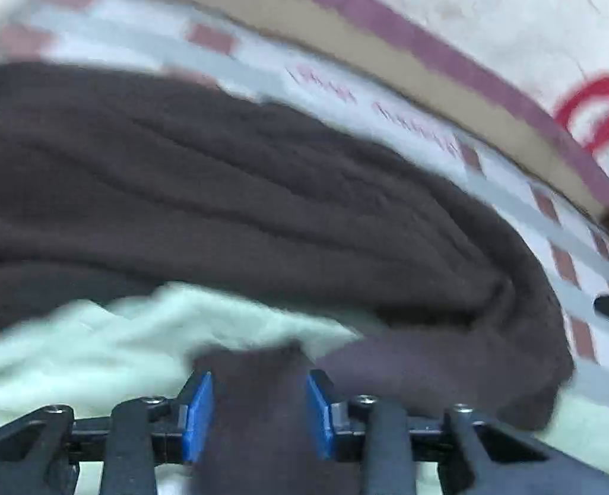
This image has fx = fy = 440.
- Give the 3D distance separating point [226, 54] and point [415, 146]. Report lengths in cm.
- 29.3 cm
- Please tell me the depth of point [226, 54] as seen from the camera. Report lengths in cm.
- 54.3 cm
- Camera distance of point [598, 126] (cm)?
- 57.5 cm
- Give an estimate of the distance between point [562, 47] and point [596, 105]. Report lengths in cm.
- 11.9 cm
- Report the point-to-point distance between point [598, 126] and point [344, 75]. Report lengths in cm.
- 41.6 cm
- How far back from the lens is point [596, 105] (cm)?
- 55.0 cm
